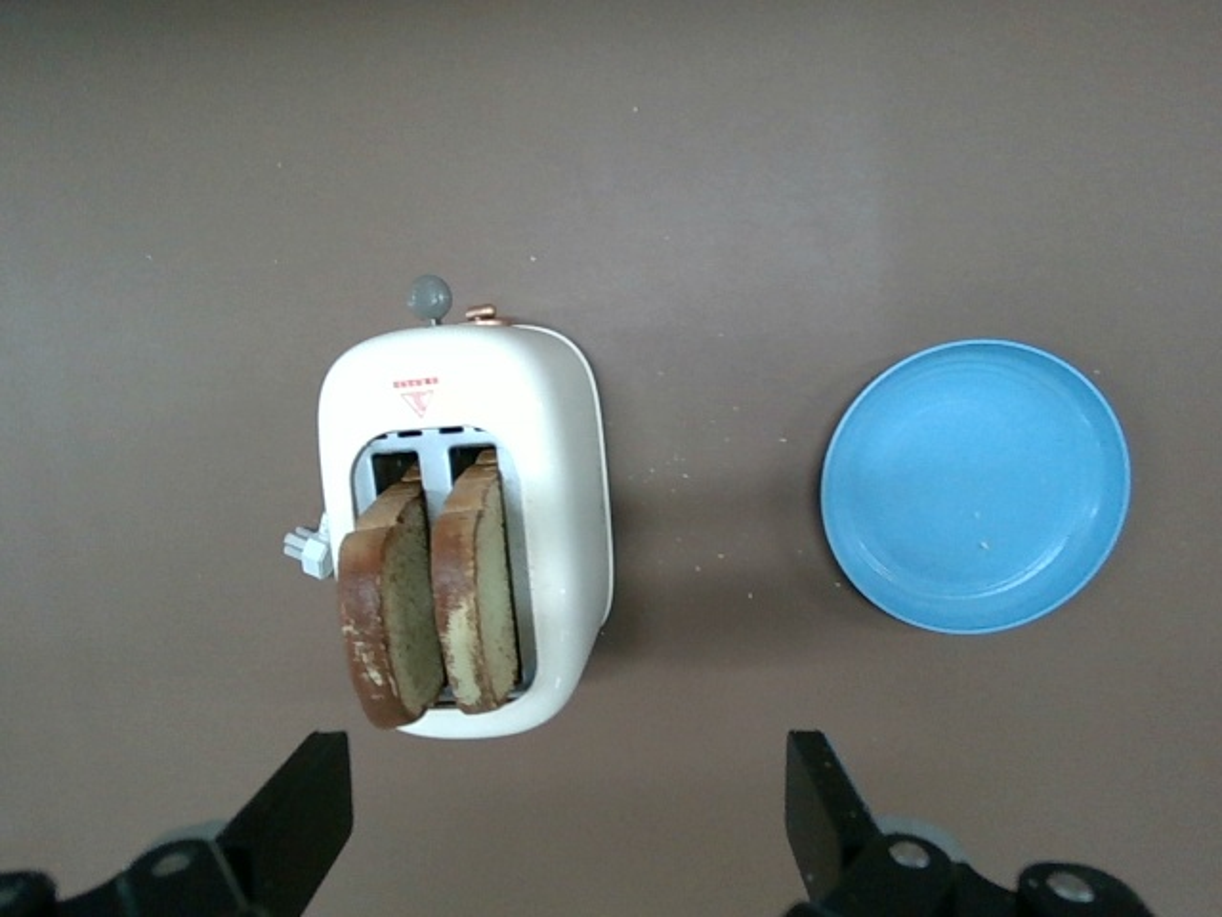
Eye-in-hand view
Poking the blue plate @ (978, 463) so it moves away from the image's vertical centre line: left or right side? left
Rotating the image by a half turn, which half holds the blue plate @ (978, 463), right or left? left
